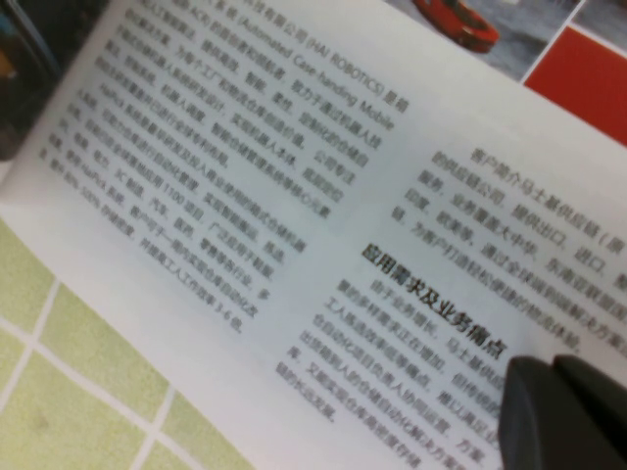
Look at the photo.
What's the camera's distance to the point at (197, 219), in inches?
The point at (197, 219) sits about 6.2 inches away.
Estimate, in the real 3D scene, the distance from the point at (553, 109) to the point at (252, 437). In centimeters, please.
10.5 centimeters or so.
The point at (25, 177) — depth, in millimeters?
178 millimeters, roughly.
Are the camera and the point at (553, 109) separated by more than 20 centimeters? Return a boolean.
false
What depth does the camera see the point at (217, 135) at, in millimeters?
I'd estimate 156 millimeters.
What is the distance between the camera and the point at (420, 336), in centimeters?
Around 13.6 centimeters.
